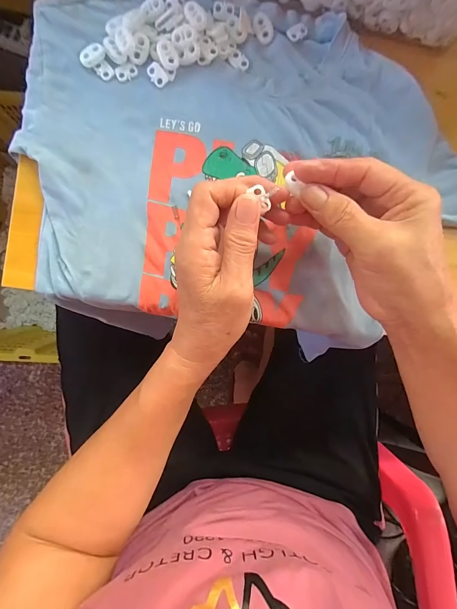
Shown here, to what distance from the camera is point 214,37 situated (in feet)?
0.872

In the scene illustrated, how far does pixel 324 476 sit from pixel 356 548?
0.075 metres

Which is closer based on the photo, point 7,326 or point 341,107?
point 341,107

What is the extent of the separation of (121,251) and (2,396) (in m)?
0.738

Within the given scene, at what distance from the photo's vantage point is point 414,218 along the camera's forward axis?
0.193m

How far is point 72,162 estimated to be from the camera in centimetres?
26.1

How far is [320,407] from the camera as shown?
416 millimetres

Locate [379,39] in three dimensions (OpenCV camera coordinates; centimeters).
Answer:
(14.5, -25.6, 29.5)

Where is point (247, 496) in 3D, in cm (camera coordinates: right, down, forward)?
(2.1, 21.6, 34.4)

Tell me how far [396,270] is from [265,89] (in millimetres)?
204

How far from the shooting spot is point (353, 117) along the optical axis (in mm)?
278

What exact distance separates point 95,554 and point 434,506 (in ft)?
1.165

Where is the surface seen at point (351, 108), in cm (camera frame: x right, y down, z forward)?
(11.1, -17.8, 27.7)

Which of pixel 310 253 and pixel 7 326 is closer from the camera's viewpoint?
pixel 310 253

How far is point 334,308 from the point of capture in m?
0.275

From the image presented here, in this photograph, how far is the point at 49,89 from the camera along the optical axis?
0.260 m

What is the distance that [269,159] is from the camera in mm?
273

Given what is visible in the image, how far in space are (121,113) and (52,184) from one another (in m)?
0.087

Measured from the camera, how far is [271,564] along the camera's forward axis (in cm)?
22.2

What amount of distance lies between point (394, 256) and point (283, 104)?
18.1 centimetres
